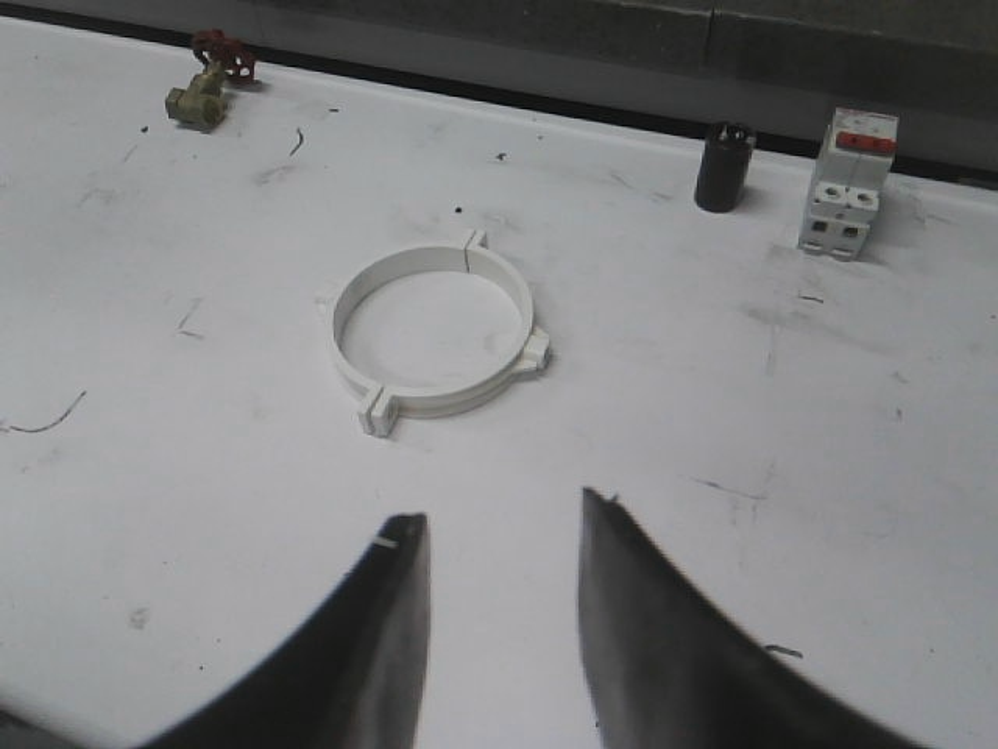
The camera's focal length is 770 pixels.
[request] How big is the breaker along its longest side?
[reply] 82mm
